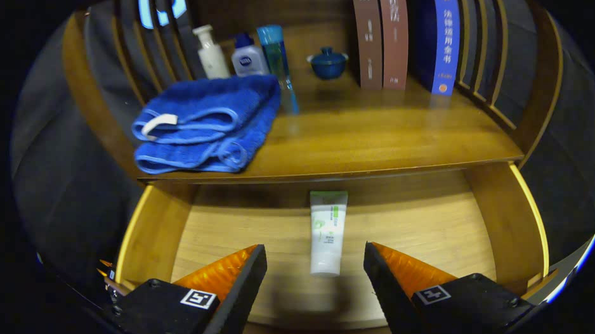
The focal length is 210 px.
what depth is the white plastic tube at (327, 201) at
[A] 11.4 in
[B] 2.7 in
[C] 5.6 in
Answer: [A] 11.4 in
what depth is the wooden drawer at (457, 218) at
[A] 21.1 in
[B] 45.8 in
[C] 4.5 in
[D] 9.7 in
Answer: [D] 9.7 in
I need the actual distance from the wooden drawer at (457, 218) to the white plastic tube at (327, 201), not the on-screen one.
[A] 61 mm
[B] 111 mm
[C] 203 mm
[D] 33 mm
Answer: [C] 203 mm
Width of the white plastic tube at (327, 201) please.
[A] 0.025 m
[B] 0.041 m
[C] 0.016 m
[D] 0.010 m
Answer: [B] 0.041 m
